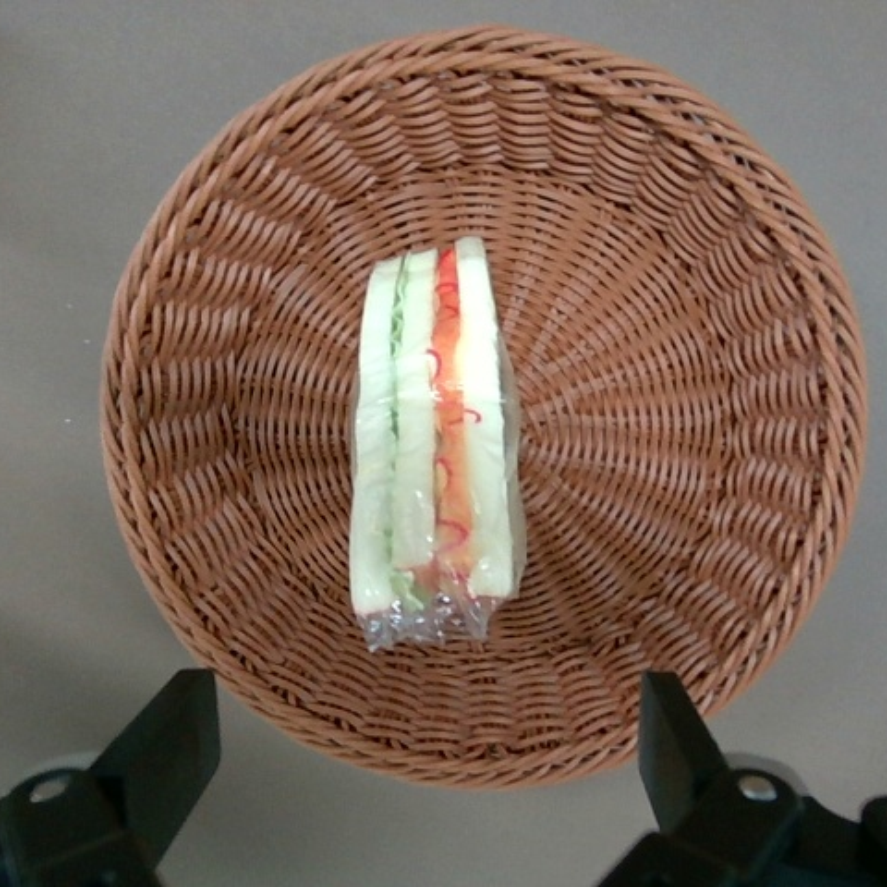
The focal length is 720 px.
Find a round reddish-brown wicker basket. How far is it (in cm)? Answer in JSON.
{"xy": [704, 425], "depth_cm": 30.9}
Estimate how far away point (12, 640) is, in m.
0.352
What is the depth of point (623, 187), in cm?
28.7
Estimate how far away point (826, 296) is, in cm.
25.8
